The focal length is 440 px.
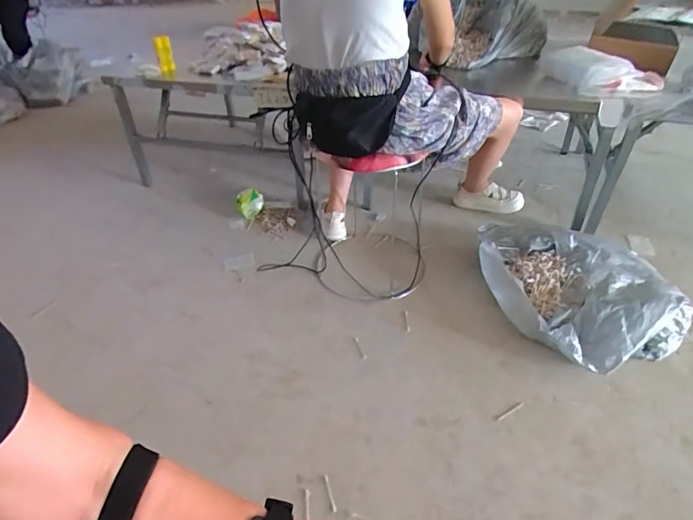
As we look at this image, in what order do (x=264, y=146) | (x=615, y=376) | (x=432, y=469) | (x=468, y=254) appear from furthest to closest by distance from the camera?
(x=264, y=146) → (x=468, y=254) → (x=615, y=376) → (x=432, y=469)

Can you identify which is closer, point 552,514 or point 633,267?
point 552,514

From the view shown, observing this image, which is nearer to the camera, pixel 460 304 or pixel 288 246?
pixel 460 304

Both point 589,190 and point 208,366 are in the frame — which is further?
point 589,190

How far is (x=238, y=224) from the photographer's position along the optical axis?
62.27 inches

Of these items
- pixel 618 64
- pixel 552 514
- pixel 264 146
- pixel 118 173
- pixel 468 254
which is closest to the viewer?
pixel 552 514

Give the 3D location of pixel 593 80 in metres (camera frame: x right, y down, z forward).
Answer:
(0.681, -0.495, 1.211)

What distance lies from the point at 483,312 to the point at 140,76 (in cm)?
140.4

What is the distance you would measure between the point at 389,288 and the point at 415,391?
0.358 metres

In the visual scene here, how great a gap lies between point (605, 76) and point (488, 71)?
1.382 ft

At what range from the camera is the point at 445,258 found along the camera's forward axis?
1.445m

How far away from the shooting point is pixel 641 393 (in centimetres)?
101.0

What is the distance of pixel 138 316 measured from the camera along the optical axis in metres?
1.322

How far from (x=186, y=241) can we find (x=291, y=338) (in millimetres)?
691

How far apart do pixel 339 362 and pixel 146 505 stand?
86.7cm

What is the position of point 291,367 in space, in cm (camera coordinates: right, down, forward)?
(-14.1, 27.5, 112.1)

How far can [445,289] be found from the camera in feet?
4.410

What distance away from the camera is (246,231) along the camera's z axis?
5.069ft

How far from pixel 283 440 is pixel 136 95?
4.541ft

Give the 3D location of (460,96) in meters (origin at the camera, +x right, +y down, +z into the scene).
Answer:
(0.284, -0.407, 1.095)

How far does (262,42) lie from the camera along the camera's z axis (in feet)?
5.325

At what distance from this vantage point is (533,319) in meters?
1.208

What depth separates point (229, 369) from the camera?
3.631ft
